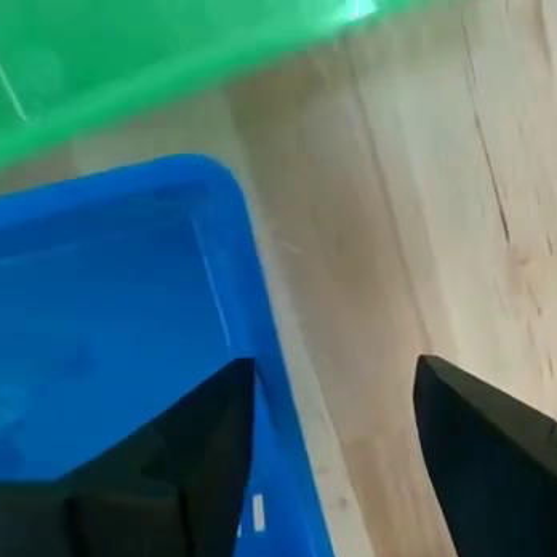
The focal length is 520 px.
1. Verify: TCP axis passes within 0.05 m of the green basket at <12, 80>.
no
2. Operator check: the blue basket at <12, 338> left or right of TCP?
left
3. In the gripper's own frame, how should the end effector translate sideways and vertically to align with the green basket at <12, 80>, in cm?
left 8 cm, then up 6 cm
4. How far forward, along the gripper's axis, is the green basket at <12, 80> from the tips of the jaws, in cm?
4 cm
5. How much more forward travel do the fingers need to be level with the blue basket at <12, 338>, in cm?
3 cm
